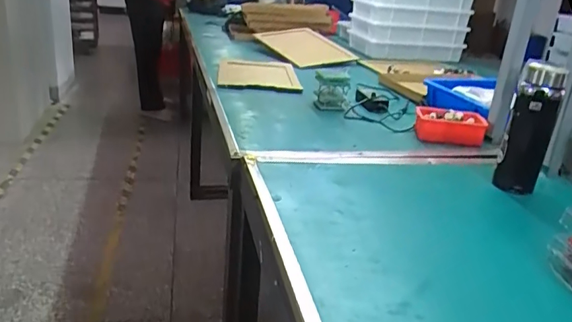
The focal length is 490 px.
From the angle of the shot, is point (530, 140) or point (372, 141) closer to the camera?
point (530, 140)

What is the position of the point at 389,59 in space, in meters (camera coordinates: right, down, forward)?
(0.489, -0.482, 2.310)

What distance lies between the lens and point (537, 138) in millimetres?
879

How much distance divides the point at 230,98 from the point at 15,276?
0.941 meters

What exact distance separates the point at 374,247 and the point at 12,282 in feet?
4.480

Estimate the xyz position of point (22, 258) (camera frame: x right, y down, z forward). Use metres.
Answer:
(-0.877, 0.324, 1.624)

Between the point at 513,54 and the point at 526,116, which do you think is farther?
the point at 513,54

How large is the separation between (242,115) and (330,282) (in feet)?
2.536

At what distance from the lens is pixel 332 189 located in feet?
2.737

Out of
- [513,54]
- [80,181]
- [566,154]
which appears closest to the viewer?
[566,154]

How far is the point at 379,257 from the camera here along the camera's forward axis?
64.7 cm

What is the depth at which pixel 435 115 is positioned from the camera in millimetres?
1165

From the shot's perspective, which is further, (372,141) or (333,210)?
(372,141)

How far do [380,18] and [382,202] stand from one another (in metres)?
1.660

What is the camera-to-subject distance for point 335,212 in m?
0.758

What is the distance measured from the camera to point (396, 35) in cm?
229.0

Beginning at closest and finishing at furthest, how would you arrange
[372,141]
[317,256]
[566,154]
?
[317,256] < [566,154] < [372,141]

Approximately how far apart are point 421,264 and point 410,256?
0.020 m

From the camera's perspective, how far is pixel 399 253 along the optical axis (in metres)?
0.665

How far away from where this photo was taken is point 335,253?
0.648 meters

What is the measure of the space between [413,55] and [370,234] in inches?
71.86

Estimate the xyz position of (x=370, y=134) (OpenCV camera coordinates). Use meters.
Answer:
(0.216, -0.067, 1.254)

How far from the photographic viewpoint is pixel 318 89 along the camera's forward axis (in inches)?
56.83
